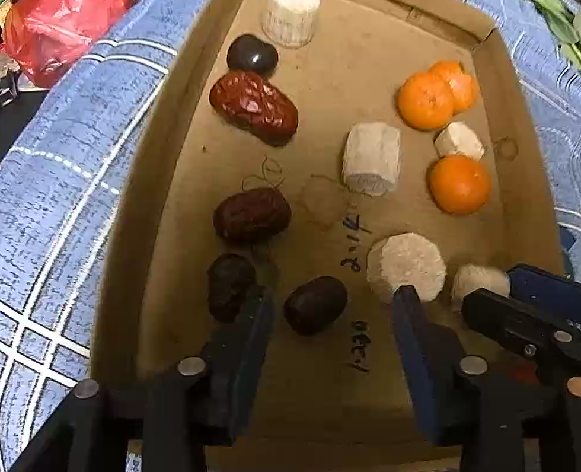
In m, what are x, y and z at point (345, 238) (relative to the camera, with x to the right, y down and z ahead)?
(0.026, 0.001, 0.168)

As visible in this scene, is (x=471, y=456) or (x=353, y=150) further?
(x=353, y=150)

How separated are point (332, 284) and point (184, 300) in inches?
2.39

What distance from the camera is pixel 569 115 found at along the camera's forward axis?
0.874ft

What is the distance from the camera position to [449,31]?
0.797ft

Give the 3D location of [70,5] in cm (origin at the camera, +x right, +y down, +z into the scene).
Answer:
(-34.3, -32.5, 38.9)

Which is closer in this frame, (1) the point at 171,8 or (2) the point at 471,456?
(2) the point at 471,456

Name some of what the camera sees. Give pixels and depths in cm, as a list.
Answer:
- cardboard tray (216, 26): 17.6 cm
- dark date (315, 305): 14.1 cm
- blue checked worktop (38, 169): 13.8 cm

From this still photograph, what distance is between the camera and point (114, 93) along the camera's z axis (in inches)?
6.34

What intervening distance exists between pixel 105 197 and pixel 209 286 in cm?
6.1

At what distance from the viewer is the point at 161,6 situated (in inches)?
7.59

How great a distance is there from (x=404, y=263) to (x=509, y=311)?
49 mm

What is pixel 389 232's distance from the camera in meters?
0.174

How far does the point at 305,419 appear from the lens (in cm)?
13.8

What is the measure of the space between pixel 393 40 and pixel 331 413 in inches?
9.54

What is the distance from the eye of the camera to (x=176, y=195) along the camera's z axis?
158mm

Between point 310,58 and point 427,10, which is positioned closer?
point 310,58

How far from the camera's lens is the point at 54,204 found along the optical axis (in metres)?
0.134
